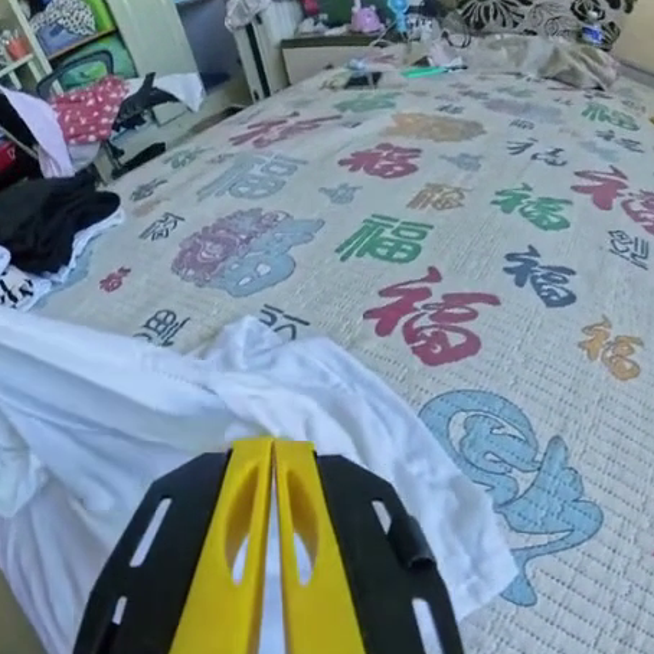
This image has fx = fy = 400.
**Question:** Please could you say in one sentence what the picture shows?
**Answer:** The picture shows a yellow and black gripper above a white cloth on a bed whose pale cover is printed with colourful Chinese characters.

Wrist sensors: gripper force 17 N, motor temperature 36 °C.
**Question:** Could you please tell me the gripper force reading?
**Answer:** 17 N

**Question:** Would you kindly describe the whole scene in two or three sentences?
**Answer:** A yellow and black gripper reaches over a bed with a pale cover decorated with colourful Chinese characters and other motifs. A white cloth lies across the near edge of the bed, under the gripper. In the background on the left are piled clothes, a chair and shelves, and various items sit at the far end of the bed.

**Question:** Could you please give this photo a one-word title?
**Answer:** Bedroom

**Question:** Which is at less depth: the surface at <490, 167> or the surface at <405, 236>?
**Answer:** the surface at <405, 236>

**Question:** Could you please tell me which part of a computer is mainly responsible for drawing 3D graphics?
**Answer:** The graphics processor (GPU)

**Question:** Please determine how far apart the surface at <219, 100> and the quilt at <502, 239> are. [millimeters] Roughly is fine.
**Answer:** approximately 2592 millimeters

